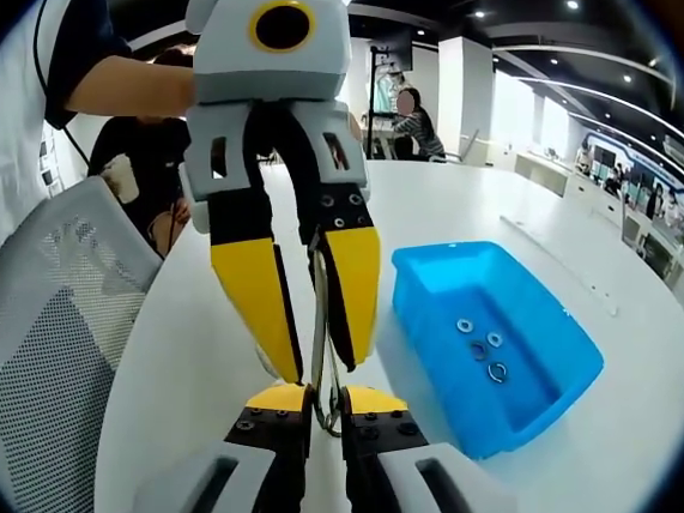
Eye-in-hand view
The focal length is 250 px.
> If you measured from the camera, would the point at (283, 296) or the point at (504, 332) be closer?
point at (283, 296)
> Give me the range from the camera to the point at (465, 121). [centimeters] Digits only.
328.2
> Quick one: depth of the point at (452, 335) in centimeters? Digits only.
13.4
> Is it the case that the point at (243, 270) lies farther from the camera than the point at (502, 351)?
No
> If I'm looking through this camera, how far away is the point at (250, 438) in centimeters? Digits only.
5.7
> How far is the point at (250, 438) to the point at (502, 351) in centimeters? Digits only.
20.0
